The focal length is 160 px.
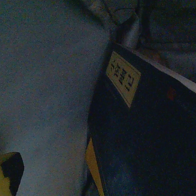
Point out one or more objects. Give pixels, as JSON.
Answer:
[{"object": "thin dark navy book", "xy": [164, 134]}, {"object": "gold label", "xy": [123, 77]}]

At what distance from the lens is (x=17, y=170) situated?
0.289ft

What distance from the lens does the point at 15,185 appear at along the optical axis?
86 mm

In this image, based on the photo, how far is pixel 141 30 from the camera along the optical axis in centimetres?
17.6

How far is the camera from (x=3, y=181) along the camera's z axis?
76 millimetres
